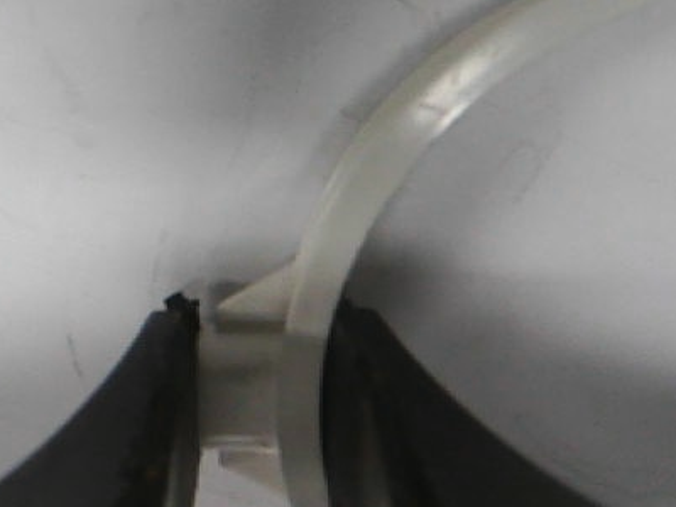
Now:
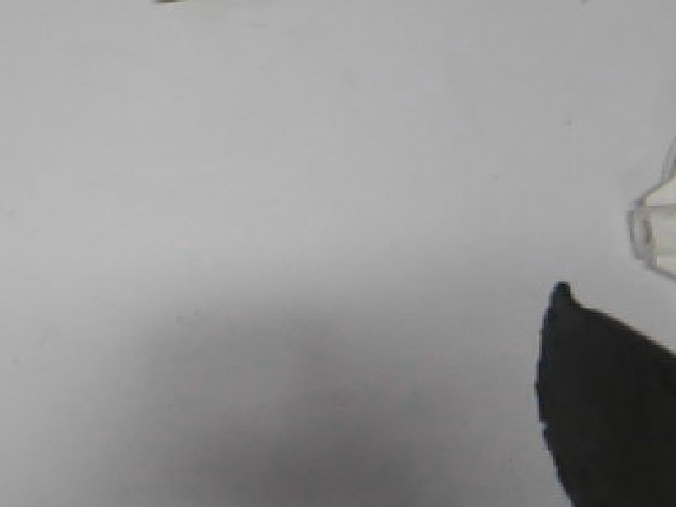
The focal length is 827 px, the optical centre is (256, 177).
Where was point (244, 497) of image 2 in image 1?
out of view
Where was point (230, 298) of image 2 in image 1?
out of view
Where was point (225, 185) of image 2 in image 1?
out of view
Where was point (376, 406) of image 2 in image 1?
out of view
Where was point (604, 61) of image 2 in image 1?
out of view
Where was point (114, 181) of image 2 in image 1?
out of view
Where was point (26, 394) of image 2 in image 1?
out of view
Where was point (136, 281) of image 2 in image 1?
out of view
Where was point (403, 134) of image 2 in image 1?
out of view
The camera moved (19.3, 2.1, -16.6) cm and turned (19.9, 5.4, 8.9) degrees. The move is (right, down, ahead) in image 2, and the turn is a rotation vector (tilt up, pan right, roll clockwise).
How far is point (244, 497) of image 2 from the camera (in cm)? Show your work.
Match in image 1: out of view, so can't triangulate
Depth ≈ 27.4 cm
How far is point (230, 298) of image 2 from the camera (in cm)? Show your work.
Match in image 1: out of view, so can't triangulate
Depth ≈ 28.5 cm
